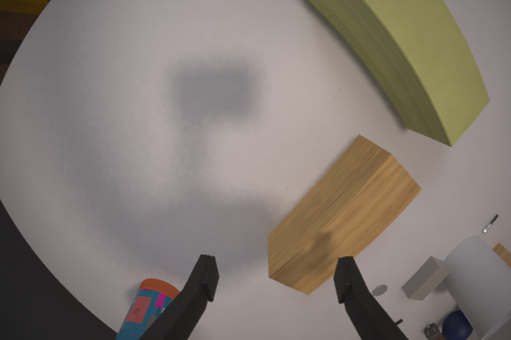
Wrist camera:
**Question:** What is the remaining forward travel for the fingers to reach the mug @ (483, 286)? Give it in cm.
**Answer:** 1.2 cm

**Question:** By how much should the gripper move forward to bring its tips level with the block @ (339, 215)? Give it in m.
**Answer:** 0.025 m

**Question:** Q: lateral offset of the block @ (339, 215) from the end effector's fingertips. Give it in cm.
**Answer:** 3.3 cm right

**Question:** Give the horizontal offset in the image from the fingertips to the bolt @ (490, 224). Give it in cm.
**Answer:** 27.2 cm right

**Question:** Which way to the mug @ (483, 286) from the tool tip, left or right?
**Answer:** right

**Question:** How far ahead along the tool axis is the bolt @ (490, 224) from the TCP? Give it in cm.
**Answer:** 7.8 cm

